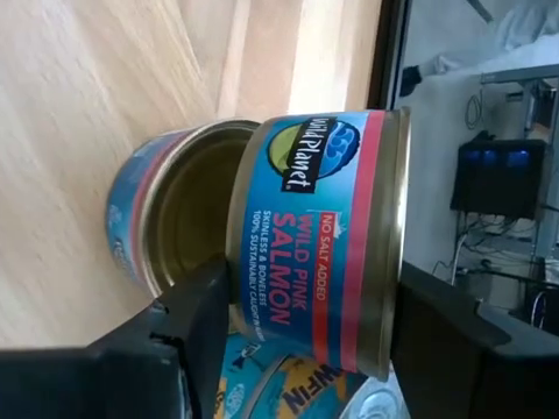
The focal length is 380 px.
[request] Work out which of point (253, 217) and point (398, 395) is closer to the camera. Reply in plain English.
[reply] Between point (253, 217) and point (398, 395), the one closer to the camera is point (253, 217).
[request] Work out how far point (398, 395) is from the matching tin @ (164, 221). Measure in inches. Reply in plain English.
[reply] Measured in 3D, the distance from point (398, 395) to the matching tin @ (164, 221) is 4.1 inches.
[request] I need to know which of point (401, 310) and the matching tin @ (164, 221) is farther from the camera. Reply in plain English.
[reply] From the camera's viewpoint, the farther of point (401, 310) and the matching tin @ (164, 221) is the matching tin @ (164, 221).
